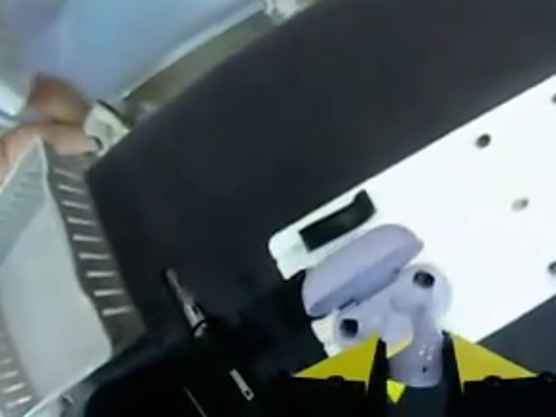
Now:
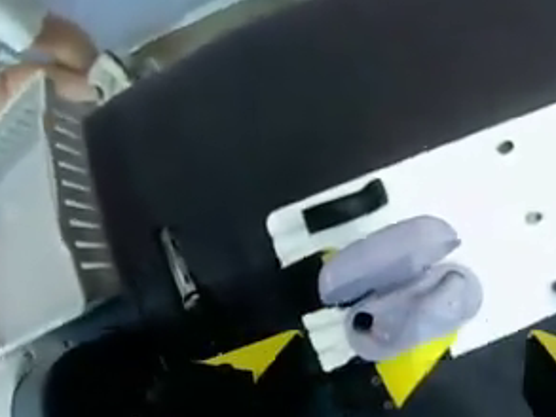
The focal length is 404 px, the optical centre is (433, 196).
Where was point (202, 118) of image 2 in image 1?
[196, 156]
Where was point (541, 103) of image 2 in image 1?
[514, 92]
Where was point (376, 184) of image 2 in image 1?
[362, 196]
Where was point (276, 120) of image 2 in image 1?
[264, 147]
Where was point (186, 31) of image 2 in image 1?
[175, 68]
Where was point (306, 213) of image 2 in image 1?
[303, 233]
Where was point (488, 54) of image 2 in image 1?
[455, 53]
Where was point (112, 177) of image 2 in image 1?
[121, 225]
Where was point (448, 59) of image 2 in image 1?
[418, 65]
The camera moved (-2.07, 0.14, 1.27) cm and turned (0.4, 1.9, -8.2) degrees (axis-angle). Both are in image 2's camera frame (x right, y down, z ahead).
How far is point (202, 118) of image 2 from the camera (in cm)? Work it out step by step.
Match in image 1: (196, 156)
Lens distortion: too large to triangulate
Depth ≈ 30.8 cm
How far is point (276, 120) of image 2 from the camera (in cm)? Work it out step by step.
Match in image 1: (264, 147)
Lens distortion: too large to triangulate
Depth ≈ 31.1 cm
